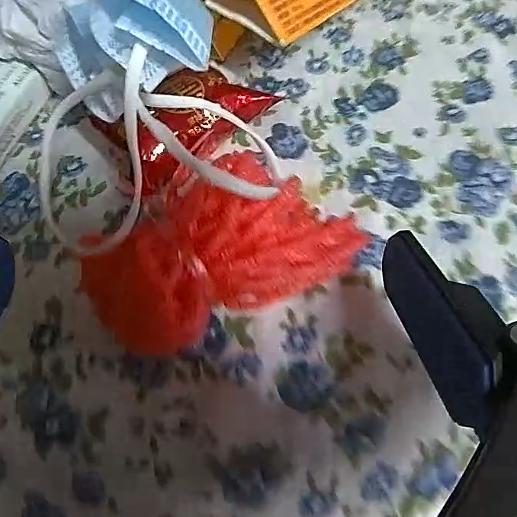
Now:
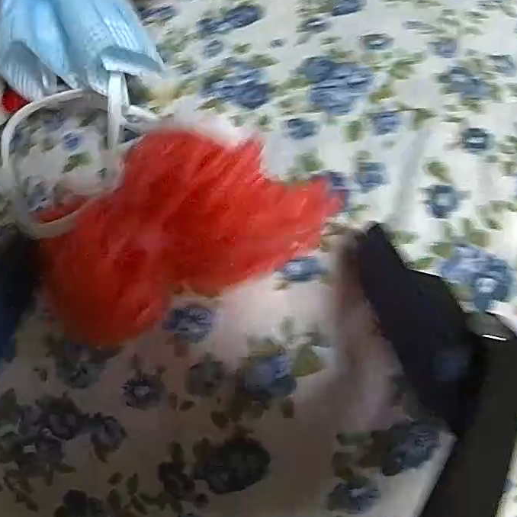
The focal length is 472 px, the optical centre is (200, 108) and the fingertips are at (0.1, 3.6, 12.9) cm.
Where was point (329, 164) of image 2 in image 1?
[482, 267]
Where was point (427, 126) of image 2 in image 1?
out of view
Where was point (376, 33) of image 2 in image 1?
[510, 125]
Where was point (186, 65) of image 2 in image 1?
[330, 154]
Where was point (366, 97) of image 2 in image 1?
[509, 197]
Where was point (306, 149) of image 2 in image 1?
[462, 253]
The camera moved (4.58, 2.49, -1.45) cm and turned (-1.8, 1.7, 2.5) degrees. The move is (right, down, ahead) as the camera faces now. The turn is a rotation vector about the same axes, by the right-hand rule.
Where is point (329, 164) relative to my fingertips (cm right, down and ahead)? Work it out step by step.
Match in image 1: (482, 267)
Lens distortion: too large to triangulate
Estimated depth ≈ 13.7 cm
Right of the camera = (x - centre x) * depth / focal length = (329 - 200) * 13.7 / 472 = 3.7 cm
Down from the camera = (y - centre y) * depth / focal length = (164 - 108) * 13.7 / 472 = 1.6 cm
From the fingertips = (right, down, depth) - fingertips = (3.7, 1.6, 13.7) - (0.1, 3.6, 12.9) = (3.6, -2.0, 0.8) cm
Would closing now pinch that exact spot? maybe
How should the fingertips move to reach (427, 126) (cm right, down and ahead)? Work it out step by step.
Match in image 1: out of view, so can't triangulate
Estimated depth ≈ 13.8 cm
Right of the camera ≈ 7.2 cm
Down from the camera ≈ 0.6 cm
From the fingertips = (right, down, depth) - fingertips = (7.2, 0.6, 13.8) - (0.1, 3.6, 12.9) = (7.1, -3.0, 0.9) cm
Would closing now pinch that exact spot? no
